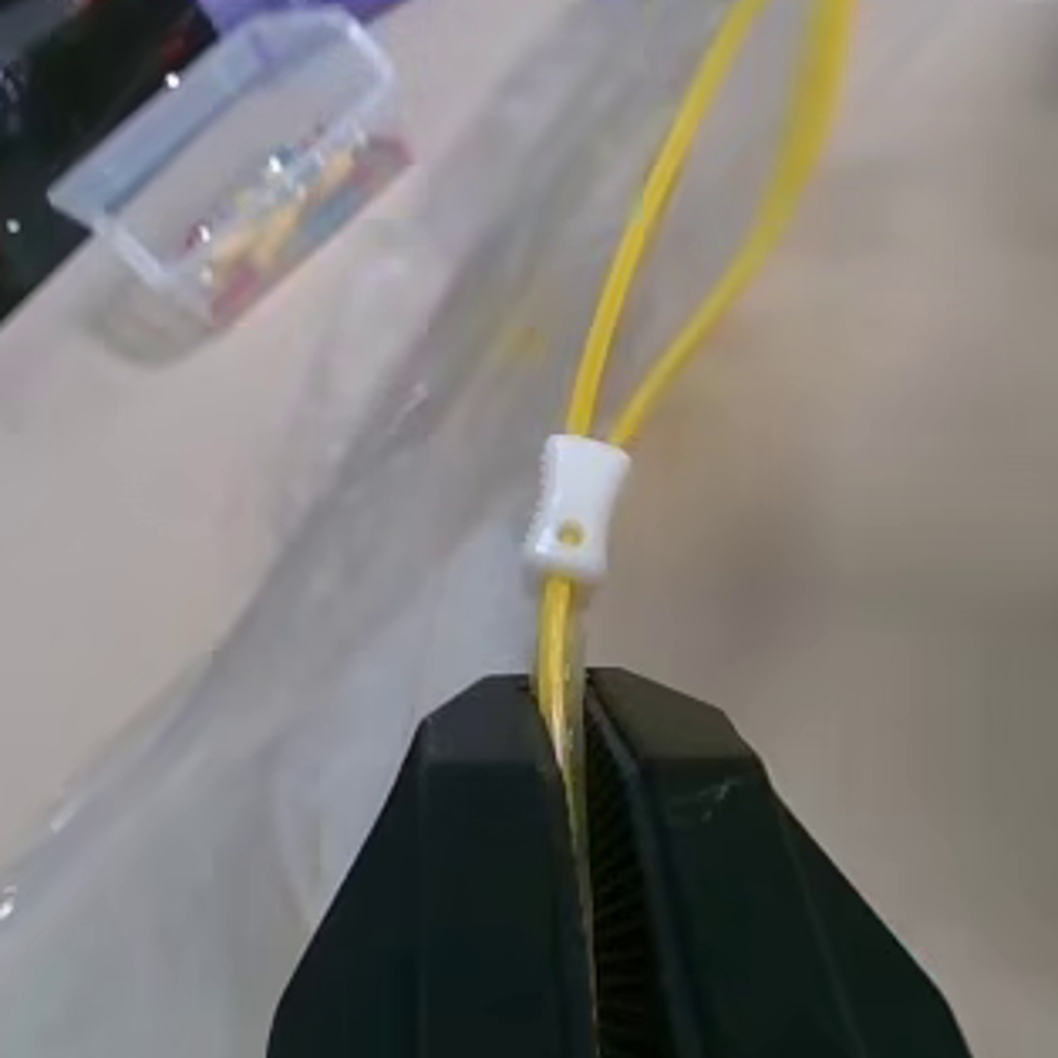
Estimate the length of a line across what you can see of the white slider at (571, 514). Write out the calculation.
Physical size: about 1.1 cm
Endpoints: (557, 575), (590, 441)
Size in the image = sqrt((590 - 557)^2 + (575 - 441)^2) = 138 px
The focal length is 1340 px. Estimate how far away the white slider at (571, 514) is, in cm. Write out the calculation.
Distance = focal length * physical size / size in the image = 1340 * 1.1 / 138 = 10.7 cm
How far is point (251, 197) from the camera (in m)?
0.431
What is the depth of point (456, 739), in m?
0.083
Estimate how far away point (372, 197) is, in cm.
42.5
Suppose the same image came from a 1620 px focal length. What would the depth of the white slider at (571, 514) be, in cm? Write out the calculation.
Distance = focal length * physical size / size in the image = 1620 * 1.1 / 138 = 12.9 cm
